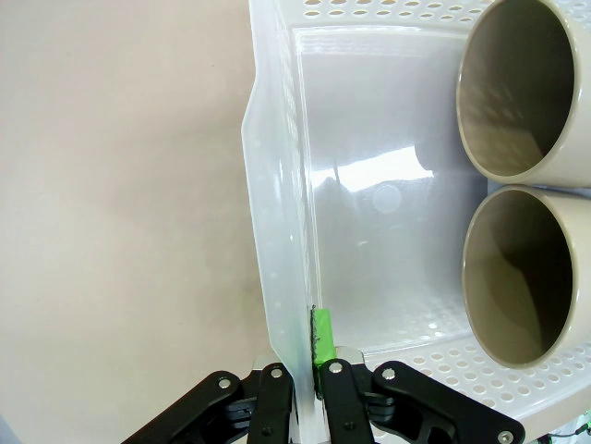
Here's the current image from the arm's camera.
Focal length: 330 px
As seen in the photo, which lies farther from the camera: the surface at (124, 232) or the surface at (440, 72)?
the surface at (124, 232)

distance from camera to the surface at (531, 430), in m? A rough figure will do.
approximately 0.24 metres

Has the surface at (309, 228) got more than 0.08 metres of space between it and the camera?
yep

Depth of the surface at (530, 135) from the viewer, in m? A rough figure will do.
approximately 0.14 metres

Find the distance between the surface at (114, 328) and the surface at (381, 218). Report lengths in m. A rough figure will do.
approximately 0.19 metres

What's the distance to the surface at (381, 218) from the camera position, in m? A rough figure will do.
approximately 0.18 metres

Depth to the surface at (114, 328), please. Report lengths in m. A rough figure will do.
approximately 0.20 metres

